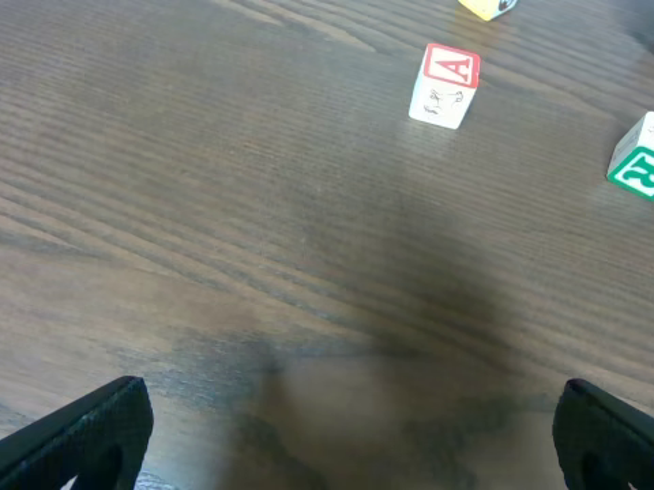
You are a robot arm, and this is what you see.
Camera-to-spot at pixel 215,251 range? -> 203 millimeters
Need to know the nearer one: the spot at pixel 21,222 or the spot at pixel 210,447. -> The spot at pixel 210,447
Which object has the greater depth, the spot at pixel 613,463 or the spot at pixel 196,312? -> The spot at pixel 196,312
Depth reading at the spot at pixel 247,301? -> 193 millimeters
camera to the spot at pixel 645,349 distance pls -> 197 millimeters
